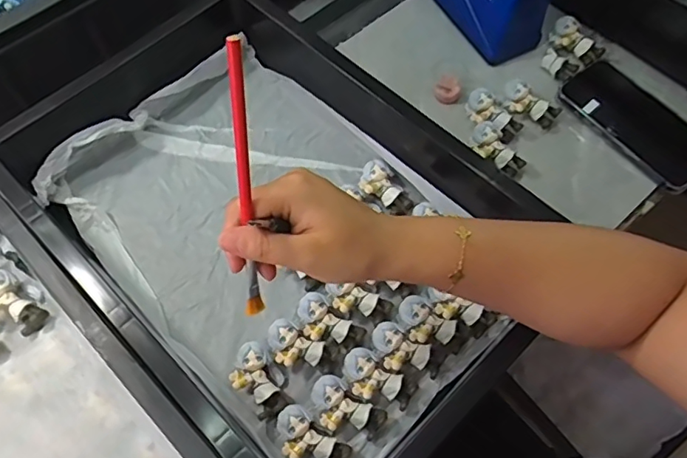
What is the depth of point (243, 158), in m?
0.284
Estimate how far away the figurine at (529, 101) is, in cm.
58.4
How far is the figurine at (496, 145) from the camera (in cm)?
55.3
